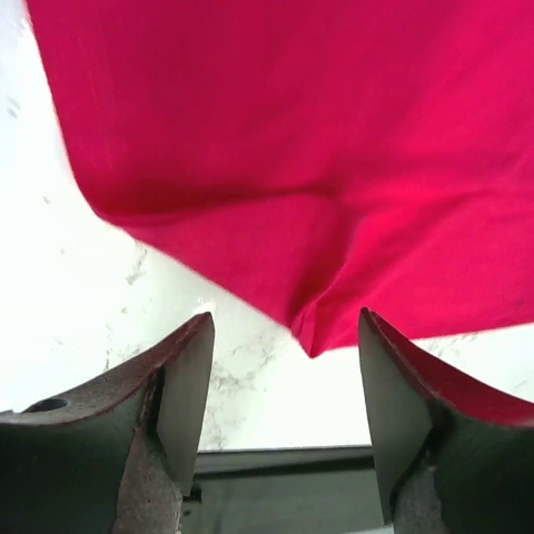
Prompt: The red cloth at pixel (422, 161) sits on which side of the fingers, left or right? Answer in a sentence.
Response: Relative to the gripper, the red cloth is on the right.

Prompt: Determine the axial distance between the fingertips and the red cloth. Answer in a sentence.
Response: For the fingertips to be even with the red cloth, the arm must advance 88 mm.

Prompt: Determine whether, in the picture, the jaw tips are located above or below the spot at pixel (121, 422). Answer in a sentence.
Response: In the picture, the jaw tips are above the spot at pixel (121, 422).

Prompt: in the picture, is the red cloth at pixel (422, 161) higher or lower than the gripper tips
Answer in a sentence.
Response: The red cloth at pixel (422, 161) is higher in the picture.

